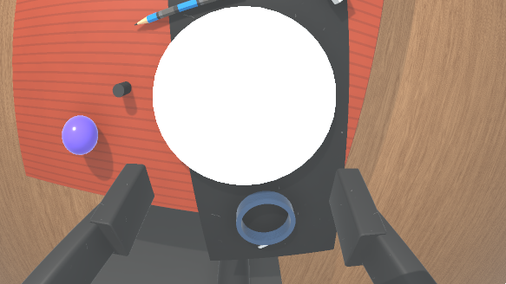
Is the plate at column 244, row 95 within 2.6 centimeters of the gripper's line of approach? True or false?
false
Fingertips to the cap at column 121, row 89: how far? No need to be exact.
26 centimeters
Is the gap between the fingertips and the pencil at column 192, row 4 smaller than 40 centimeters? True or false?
true
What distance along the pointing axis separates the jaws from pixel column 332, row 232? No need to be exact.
19 centimeters
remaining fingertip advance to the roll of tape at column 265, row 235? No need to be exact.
18 centimeters
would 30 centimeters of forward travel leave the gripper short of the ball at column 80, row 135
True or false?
false
